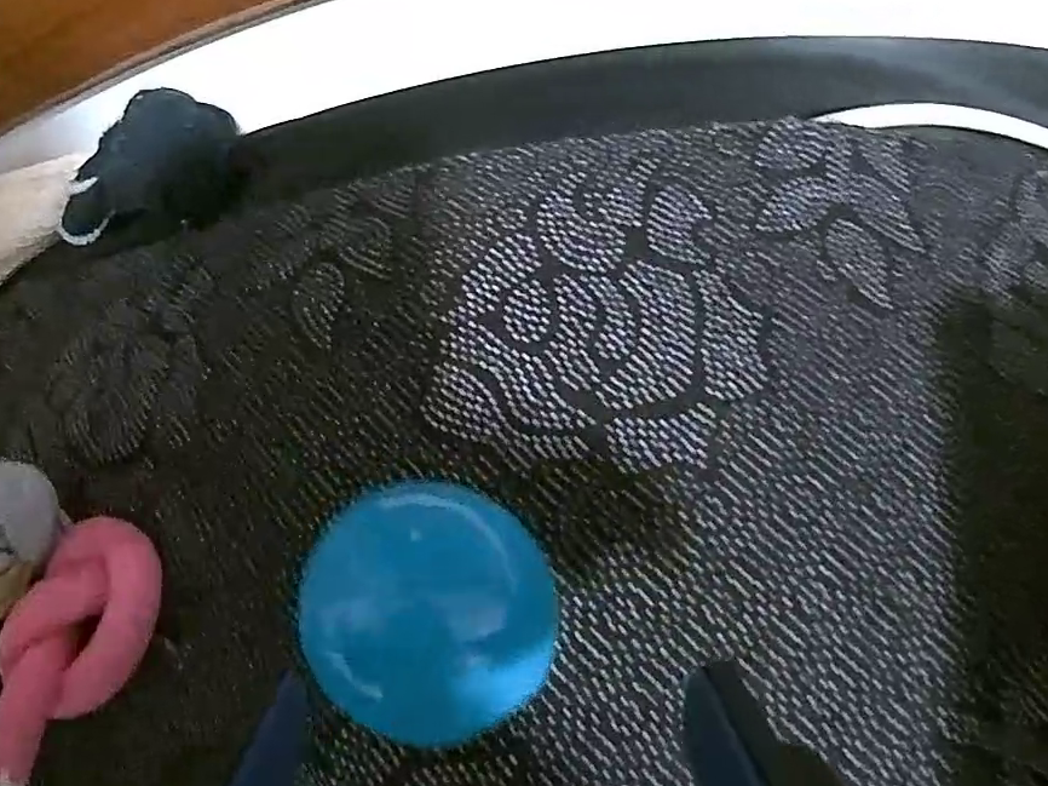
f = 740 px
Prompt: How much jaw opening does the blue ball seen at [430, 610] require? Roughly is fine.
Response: 0.05 m

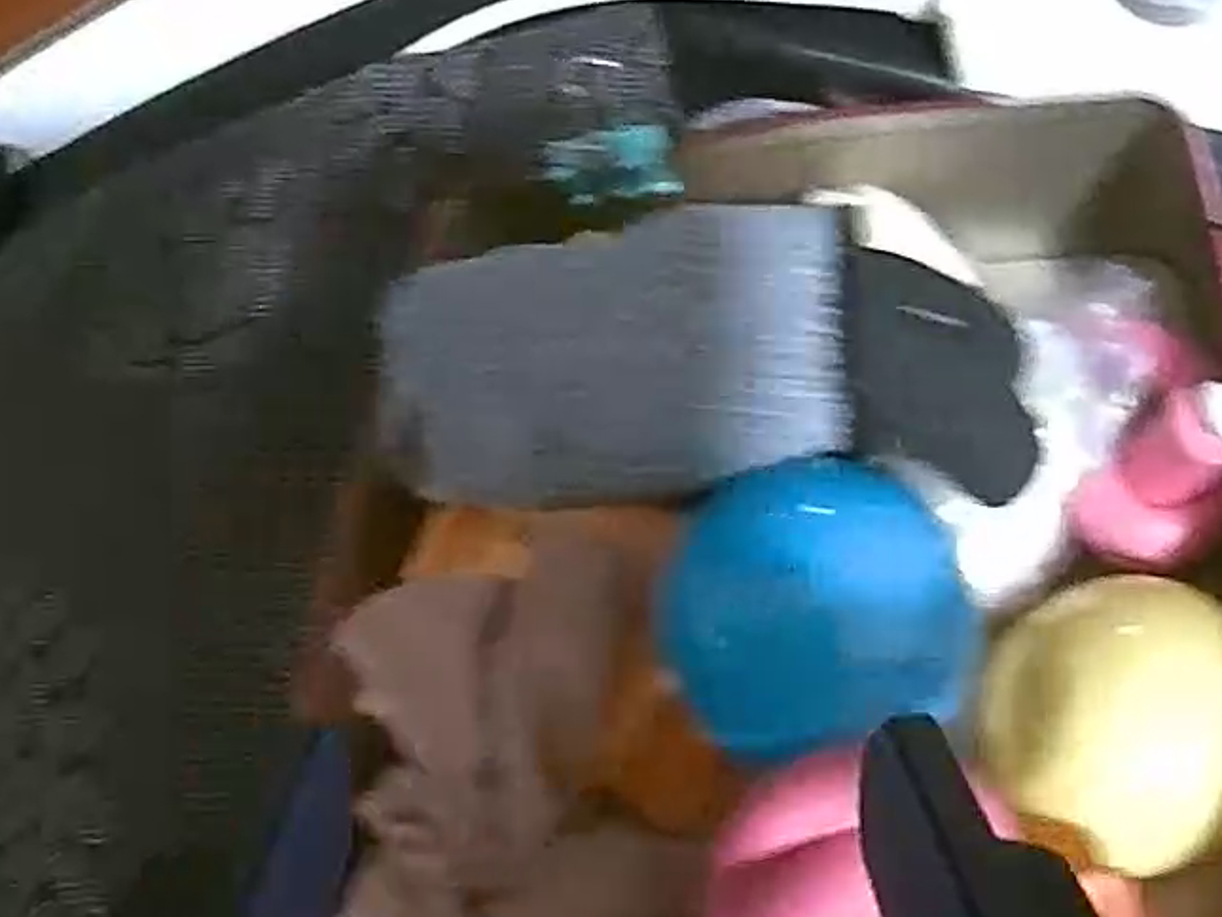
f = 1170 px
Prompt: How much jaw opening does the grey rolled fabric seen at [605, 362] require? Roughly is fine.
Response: 0.05 m

